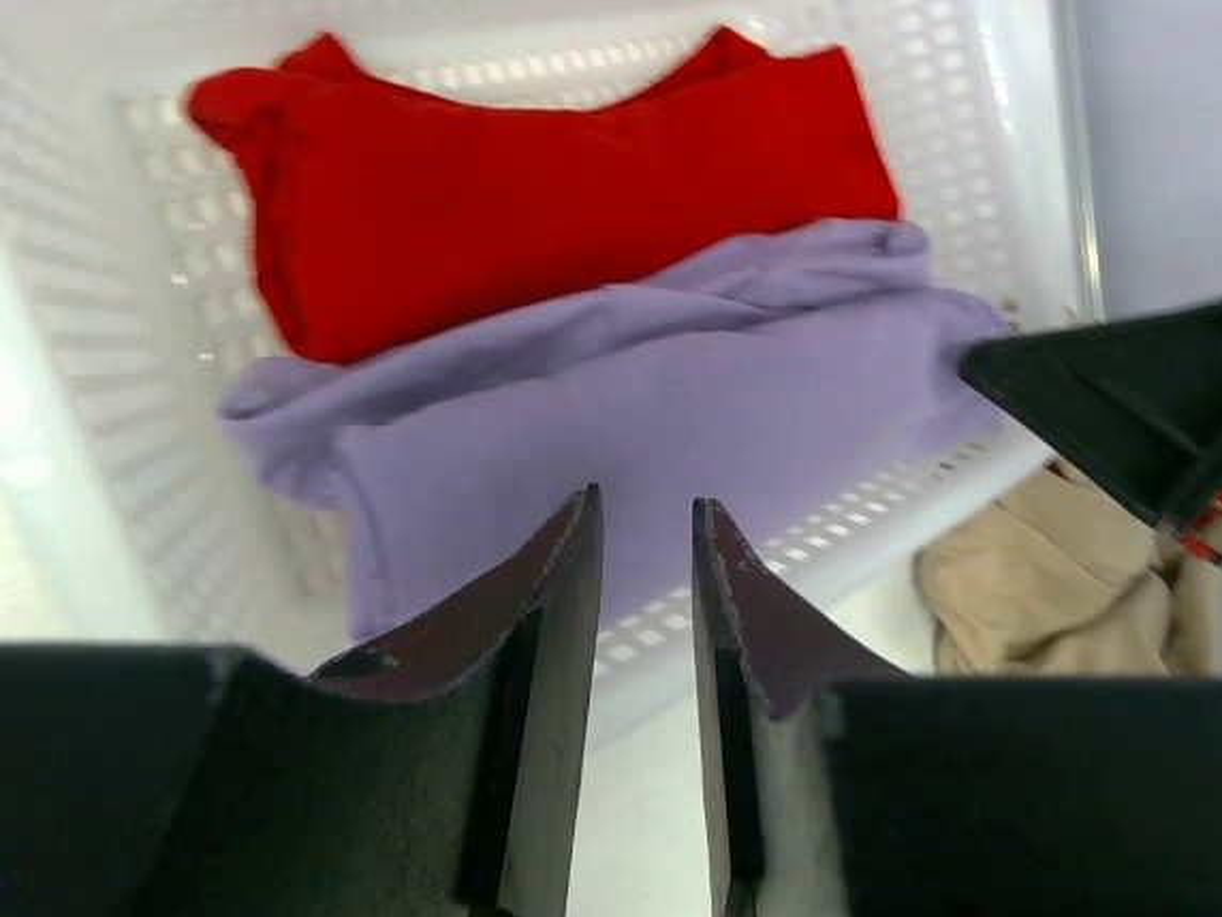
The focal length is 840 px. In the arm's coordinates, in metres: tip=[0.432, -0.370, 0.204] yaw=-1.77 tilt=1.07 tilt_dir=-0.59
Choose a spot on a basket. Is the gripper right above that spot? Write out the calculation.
Basket: at (500, 1)
Where the gripper would land: (465, 495)
Error right in the picture ≈ 0.037 m
Error up in the picture ≈ 0.188 m
Picture right, in the arm's axes = (cos(yaw), sin(yaw)) = (cos(-1.77), sin(-1.77)) = (-0.198, -0.980)
Picture up, in the arm's axes = (-sin(yaw), cos(yaw)) = (0.980, -0.198)
Move = error right × picture right + error up × picture up = 0.037 × (-0.198, -0.980) + 0.188 × (0.980, -0.198) = (0.177, -0.073) m
New position = tip + move = (0.432, -0.370) + (0.177, -0.073) = (0.609, -0.443) m
Distance to move = √(0.177² + (-0.073)²) = 0.191 m
Lined up (within 0.02 m)? 0.191 ≥ 0.02, so no
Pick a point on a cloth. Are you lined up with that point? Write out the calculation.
Cloth: at (761, 375)
Where the gripper would land: (465, 495)
Error right in the picture ≈ 0.090 m
Error up in the picture ≈ 0.038 m
Picture right, in the arm's axes = (cos(yaw), sin(yaw)) = (cos(-1.77), sin(-1.77)) = (-0.198, -0.980)
Picture up, in the arm's axes = (-sin(yaw), cos(yaw)) = (0.980, -0.198)
Move = error right × picture right + error up × picture up = 0.090 × (-0.198, -0.980) + 0.038 × (0.980, -0.198) = (0.019, -0.096) m
New position = tip + move = (0.432, -0.370) + (0.019, -0.096) = (0.451, -0.466) m
Distance to move = √(0.019² + (-0.096)²) = 0.098 m
Lined up (within 0.02 m)? 0.098 ≥ 0.02, so no
